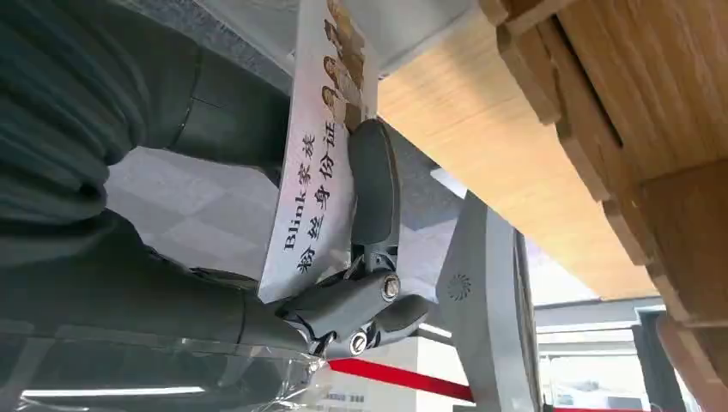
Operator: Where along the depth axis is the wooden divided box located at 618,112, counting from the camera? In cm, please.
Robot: 12.0 cm
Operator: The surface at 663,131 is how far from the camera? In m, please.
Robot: 0.120 m
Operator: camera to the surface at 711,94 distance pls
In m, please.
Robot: 0.108 m
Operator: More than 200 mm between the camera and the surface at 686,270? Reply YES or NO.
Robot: NO
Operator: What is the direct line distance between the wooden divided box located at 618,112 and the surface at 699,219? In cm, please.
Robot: 4.2 cm
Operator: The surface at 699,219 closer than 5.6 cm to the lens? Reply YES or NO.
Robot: NO
